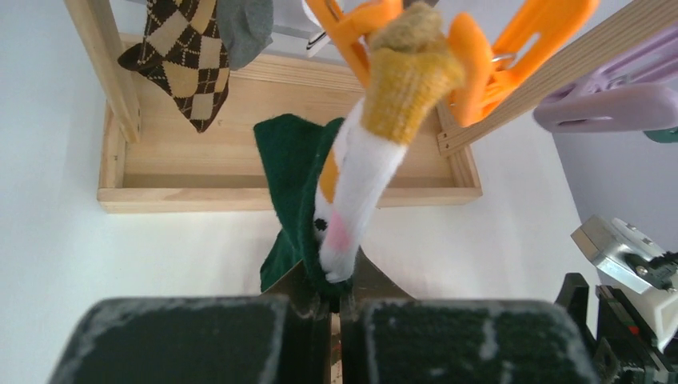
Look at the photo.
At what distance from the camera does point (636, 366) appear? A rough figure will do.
Roughly 198 millimetres.
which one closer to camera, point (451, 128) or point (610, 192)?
Point (451, 128).
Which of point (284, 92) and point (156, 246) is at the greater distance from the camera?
Point (284, 92).
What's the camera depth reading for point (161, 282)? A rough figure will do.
Roughly 421 millimetres.
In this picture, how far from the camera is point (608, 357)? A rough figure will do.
Roughly 211 millimetres.
